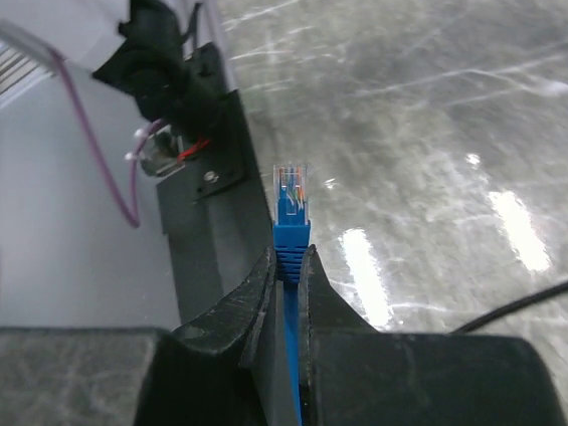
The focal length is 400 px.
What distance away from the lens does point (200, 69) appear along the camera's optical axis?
19.05 inches

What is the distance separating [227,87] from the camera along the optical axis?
1.522ft

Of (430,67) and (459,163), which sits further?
(430,67)

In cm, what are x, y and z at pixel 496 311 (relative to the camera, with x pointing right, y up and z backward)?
(15.0, -7.0, -27.2)

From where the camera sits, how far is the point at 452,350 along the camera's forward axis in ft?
0.105

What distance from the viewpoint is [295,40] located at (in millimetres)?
436

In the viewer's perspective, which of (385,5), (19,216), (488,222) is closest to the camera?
(488,222)

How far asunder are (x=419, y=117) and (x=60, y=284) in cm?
45.7

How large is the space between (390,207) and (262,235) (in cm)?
12.3

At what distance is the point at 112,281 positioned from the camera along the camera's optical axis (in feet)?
1.504

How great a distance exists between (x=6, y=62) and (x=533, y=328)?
3.004 ft

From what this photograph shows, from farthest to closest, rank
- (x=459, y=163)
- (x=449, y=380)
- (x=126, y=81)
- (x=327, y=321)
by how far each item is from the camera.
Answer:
(x=126, y=81)
(x=459, y=163)
(x=327, y=321)
(x=449, y=380)

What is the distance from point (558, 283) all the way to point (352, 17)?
1.038ft

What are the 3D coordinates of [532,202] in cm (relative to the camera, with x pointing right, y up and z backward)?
(18.3, 0.8, -28.1)

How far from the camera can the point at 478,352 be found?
1.25 inches

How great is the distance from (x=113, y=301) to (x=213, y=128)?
0.223 meters

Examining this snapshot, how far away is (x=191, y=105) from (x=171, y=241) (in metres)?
0.143

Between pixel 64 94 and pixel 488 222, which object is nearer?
pixel 488 222

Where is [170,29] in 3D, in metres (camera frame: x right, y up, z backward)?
(-0.099, 0.161, -0.350)

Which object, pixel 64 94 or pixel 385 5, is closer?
pixel 385 5

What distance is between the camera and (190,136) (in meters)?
0.429

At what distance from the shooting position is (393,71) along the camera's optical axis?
36.7cm

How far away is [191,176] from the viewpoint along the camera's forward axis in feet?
1.442
